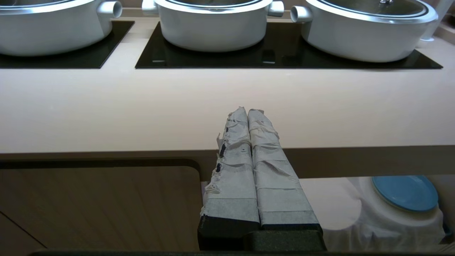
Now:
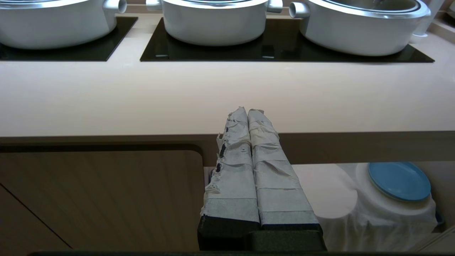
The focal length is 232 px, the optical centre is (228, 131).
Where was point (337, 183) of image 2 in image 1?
[341, 192]
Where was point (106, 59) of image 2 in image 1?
[99, 67]
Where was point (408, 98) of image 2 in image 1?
[417, 107]
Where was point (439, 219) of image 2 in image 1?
[447, 230]
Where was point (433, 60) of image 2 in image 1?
[441, 66]
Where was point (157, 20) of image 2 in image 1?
[154, 24]
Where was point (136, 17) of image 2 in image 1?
[132, 22]
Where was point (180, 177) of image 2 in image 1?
[175, 193]
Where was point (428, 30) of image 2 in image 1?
[434, 34]
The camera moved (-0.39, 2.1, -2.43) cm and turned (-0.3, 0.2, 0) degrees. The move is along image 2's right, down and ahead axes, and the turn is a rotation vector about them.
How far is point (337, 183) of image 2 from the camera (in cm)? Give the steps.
Same point in image 1: (341, 192)
Lens distortion: small
Without the rotation = (341, 192) rotated by (0.3, -0.2, 0) degrees = (340, 191)
Shift in y = 191 − 183 = 8 px, too small to triangulate
Depth by eye ≈ 82.2 cm
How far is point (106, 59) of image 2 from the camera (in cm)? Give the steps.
Same point in image 1: (99, 67)
Lens distortion: small
Without the rotation = (99, 67) rotated by (0.3, -0.2, 0) degrees = (98, 66)
Shift in x = 98 − 106 = -8 px, too small to triangulate
Depth by eye ≈ 57.9 cm
